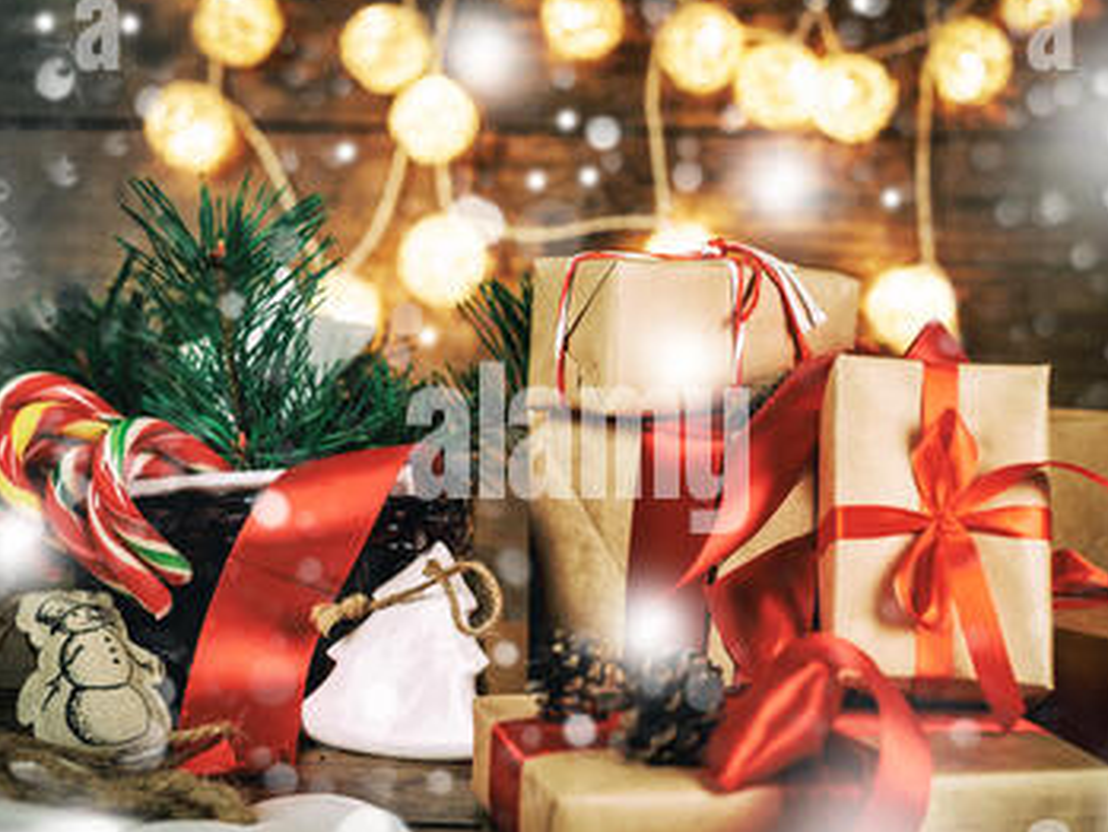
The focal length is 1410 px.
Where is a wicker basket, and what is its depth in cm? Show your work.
Pixel: (217, 531)
Edges: (119, 598), (471, 516)
Size in pixels = √((471 - 119)² + (598 - 516)²) = 361 px
True size ≈ 15.9 cm
Depth = focal length · true size / size in pixels = 1410 · 15.9 / 361 = 62.1 cm
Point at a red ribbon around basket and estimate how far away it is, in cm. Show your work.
Pixel: (280, 604)
Edges: (204, 773), (353, 452)
Size in pixels = √((353 - 204)² + (773 - 452)²) = 354 px
True size ≈ 15.2 cm
Depth = focal length · true size / size in pixels = 1410 · 15.2 / 354 = 60.5 cm
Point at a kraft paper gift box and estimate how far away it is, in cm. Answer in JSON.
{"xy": [773, 824], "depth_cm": 48.6}
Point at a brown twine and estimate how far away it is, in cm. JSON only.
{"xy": [103, 776], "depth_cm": 54.6}
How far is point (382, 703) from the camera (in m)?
0.63
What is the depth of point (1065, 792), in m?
0.50
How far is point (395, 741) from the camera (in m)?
0.62
